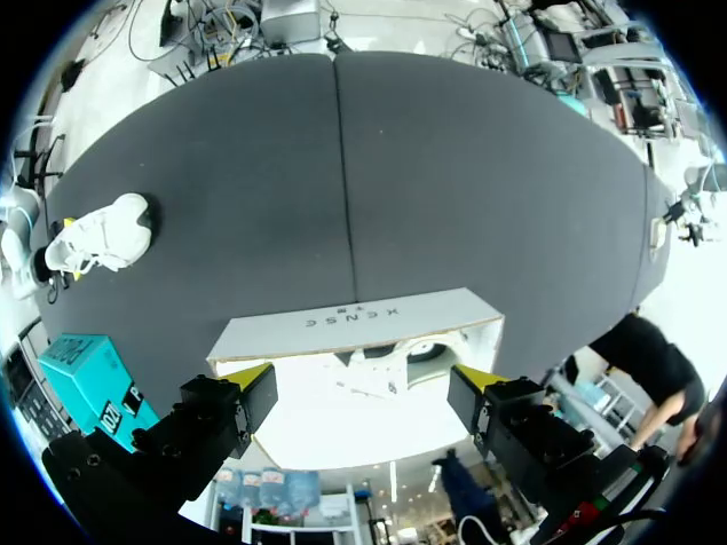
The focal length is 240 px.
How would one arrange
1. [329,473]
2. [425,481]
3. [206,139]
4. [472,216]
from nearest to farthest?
[206,139] < [472,216] < [329,473] < [425,481]

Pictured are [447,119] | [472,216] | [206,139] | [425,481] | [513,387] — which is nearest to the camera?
[513,387]

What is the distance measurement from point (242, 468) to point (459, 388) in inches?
105.66

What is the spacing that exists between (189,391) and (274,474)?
243.4 centimetres

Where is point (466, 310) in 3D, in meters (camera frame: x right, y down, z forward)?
(0.136, 0.050, 0.297)

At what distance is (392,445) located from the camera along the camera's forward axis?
332mm

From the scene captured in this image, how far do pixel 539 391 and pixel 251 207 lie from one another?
330mm

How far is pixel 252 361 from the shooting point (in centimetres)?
25.0

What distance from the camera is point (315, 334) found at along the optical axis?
0.906ft

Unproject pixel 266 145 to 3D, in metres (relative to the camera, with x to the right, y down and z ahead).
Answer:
(-0.125, -0.163, 0.263)

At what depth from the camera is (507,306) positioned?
393 millimetres

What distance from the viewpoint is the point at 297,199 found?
0.291 meters

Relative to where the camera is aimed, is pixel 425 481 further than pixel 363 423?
Yes

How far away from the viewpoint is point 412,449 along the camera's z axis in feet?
1.136

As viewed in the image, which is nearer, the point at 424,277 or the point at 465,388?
the point at 465,388

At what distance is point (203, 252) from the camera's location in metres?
0.289

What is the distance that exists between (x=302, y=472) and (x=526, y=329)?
225.1cm

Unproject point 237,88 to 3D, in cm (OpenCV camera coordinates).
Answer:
(-17.3, -25.5, 22.7)

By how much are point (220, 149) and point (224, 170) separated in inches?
1.25

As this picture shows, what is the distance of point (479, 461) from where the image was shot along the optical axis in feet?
7.086

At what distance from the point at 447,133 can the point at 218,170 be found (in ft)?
1.046

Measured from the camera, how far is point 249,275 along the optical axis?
12.22 inches

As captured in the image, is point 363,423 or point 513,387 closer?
point 513,387
